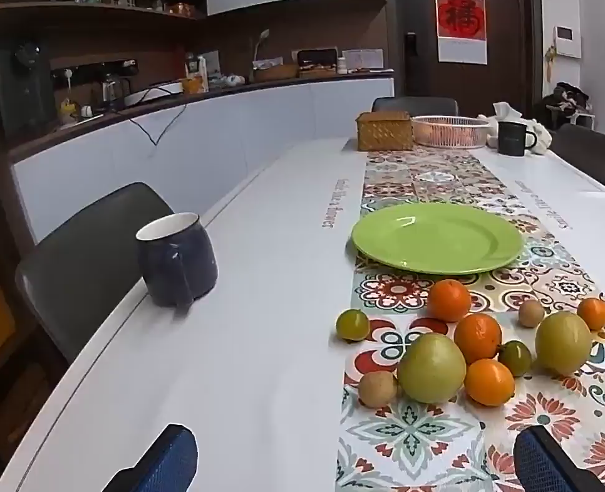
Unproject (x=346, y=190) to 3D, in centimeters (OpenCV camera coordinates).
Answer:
(8.1, -10.8, 73.4)

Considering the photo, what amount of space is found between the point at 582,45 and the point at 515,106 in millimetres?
680

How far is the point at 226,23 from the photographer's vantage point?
215.9cm

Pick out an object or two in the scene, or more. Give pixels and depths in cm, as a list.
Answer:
- pink-white basket [451, 130]: 103.1 cm
- wicker box [385, 131]: 103.8 cm
- white table [247, 395]: 28.1 cm
- dark blue mug [178, 258]: 37.8 cm
- black mug [513, 138]: 94.2 cm
- bare green plate [438, 238]: 48.0 cm

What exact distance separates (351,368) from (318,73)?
2090mm

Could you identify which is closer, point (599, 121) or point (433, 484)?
point (433, 484)

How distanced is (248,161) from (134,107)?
1.017m

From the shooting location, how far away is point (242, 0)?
1846 millimetres

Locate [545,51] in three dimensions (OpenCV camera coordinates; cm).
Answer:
(143.9, -132.5, 186.2)

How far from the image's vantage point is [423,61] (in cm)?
223.3

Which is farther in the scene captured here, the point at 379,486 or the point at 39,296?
the point at 39,296

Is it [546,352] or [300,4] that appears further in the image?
[300,4]

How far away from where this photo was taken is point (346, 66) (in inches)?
84.44

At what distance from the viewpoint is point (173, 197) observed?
1.457 meters

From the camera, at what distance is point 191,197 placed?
1.600 meters

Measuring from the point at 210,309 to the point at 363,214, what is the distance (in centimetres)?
30.2

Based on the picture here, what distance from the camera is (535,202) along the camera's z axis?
601mm

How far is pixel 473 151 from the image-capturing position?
99.9 centimetres
